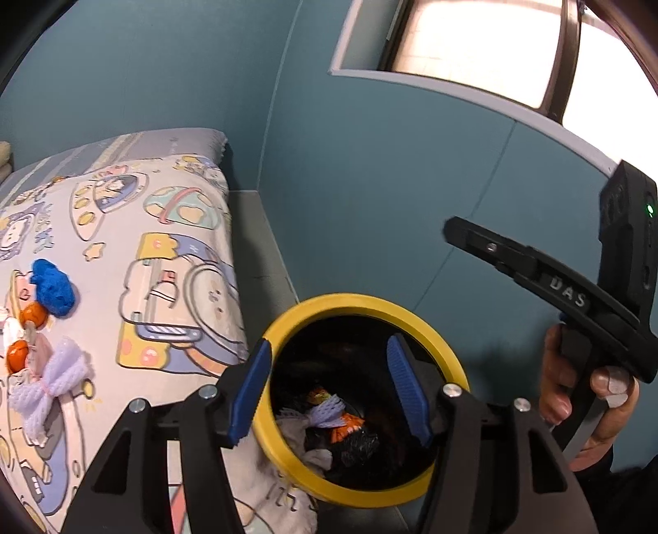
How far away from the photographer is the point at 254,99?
1215 mm

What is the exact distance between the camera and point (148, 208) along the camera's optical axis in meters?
0.399

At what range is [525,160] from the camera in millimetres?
230

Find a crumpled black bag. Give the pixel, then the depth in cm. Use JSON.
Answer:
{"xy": [356, 446], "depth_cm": 38.1}

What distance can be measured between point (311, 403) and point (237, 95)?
5.280 feet

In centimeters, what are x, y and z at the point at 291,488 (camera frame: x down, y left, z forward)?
(23.8, 4.3, 21.1)

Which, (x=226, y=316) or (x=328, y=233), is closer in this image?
(x=226, y=316)

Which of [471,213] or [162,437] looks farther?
[471,213]

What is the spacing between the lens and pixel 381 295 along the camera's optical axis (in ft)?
1.814

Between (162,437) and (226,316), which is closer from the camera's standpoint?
(162,437)

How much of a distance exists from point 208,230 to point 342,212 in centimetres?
36.3

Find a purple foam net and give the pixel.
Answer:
[327, 413]

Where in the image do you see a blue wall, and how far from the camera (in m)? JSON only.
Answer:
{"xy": [370, 185], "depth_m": 0.551}

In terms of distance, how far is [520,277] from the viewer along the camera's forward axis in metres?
0.099

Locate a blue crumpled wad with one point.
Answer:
(54, 284)

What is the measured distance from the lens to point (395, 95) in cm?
42.5

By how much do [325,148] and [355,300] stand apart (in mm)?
585

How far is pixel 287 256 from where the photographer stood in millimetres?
1138

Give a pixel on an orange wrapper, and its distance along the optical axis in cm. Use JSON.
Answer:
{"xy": [349, 421], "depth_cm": 41.0}

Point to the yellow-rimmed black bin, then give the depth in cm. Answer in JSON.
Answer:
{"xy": [366, 302], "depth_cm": 35.0}

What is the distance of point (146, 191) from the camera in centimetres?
44.3

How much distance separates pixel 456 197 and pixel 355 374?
34.7cm

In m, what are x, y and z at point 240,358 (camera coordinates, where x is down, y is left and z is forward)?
(0.107, 0.119, 0.312)
